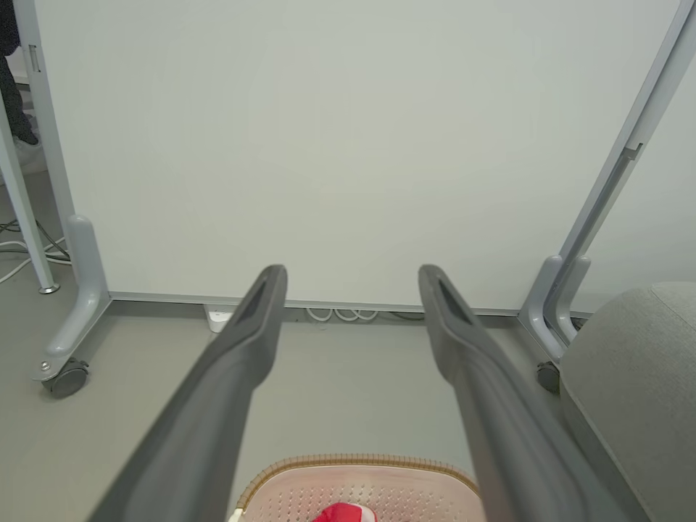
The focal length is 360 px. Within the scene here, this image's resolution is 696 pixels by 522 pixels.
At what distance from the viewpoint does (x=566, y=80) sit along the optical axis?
0.56 metres

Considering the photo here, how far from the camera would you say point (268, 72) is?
0.53 meters

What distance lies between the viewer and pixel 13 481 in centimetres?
48.9

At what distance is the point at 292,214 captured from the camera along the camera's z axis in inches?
25.93

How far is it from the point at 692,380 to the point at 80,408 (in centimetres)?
88.4

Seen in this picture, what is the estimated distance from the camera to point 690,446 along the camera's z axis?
0.39 m

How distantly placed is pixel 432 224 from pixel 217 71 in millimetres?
450

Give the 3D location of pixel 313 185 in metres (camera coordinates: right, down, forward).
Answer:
(-0.061, -0.134, 0.632)

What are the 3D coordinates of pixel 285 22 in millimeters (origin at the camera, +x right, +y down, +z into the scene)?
(-90, -340, 496)

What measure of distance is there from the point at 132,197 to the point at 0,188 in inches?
38.27

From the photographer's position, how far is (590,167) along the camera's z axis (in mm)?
657

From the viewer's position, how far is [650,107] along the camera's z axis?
60.5 cm

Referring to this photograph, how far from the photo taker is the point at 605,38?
532 mm

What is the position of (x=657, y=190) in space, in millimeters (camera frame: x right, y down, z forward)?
(655, -149, 701)

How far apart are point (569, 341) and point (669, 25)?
0.65 metres

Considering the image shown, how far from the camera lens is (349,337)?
2.654ft

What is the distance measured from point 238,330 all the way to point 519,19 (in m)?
0.64

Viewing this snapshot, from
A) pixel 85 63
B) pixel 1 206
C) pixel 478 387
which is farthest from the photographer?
pixel 1 206

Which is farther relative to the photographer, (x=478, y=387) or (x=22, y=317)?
(x=22, y=317)

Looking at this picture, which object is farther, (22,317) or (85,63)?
(22,317)

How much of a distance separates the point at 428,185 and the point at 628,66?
394mm

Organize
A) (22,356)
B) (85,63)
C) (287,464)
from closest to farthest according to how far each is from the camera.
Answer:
(287,464), (85,63), (22,356)

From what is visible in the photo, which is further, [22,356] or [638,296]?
[22,356]
